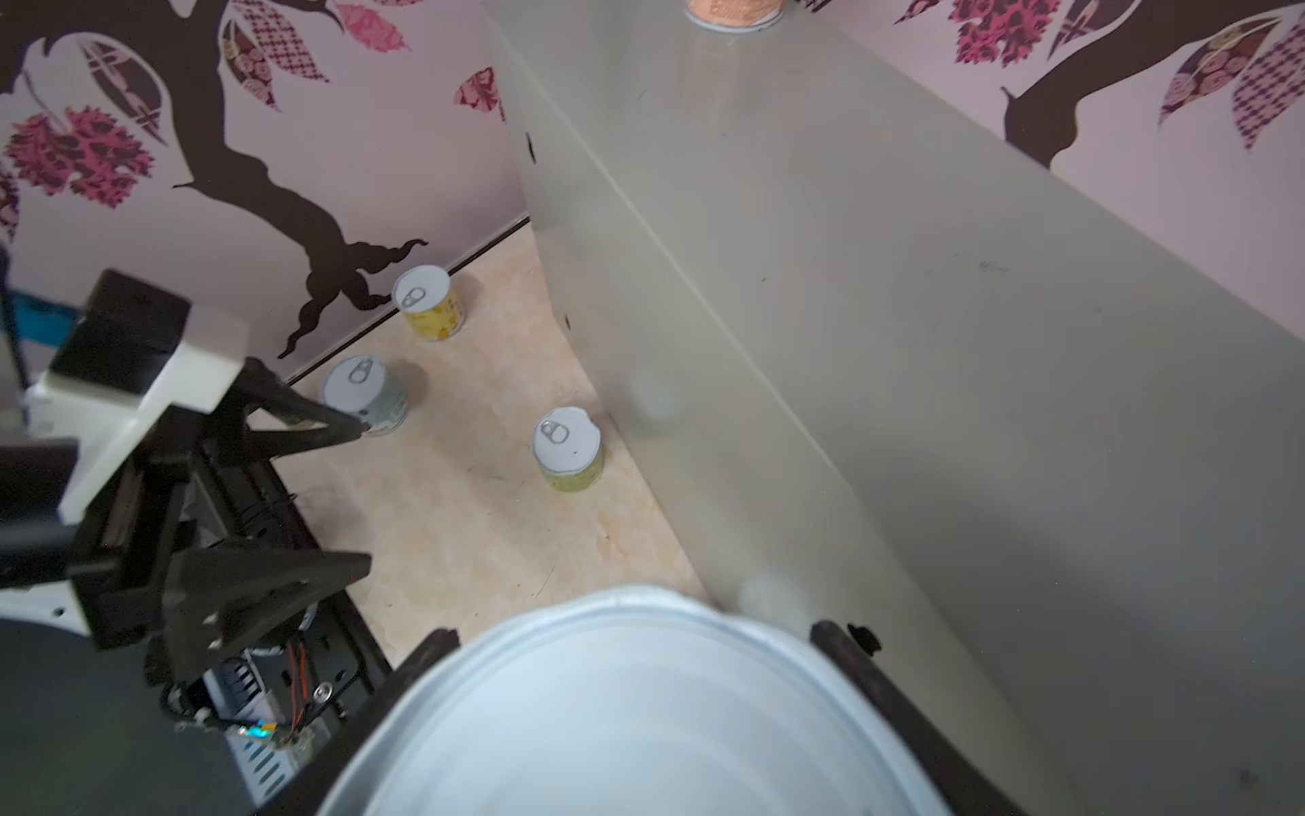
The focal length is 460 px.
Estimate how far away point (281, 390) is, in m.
0.269
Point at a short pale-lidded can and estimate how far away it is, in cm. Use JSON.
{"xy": [428, 301], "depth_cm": 58.7}
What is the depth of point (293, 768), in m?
0.406
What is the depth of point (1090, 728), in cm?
13.1
